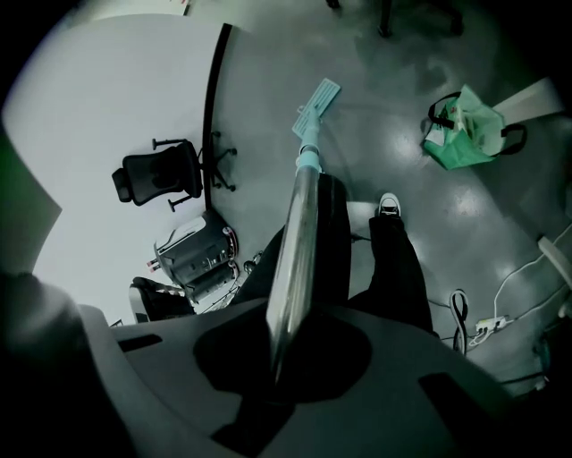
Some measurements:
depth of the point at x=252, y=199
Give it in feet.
4.2
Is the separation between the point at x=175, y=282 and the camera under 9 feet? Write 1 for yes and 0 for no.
1
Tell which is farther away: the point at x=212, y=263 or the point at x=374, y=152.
point at x=212, y=263
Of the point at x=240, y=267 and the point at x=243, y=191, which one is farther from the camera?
point at x=240, y=267
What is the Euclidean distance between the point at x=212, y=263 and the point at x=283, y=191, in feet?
5.1
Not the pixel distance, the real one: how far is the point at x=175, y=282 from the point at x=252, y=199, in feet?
4.9
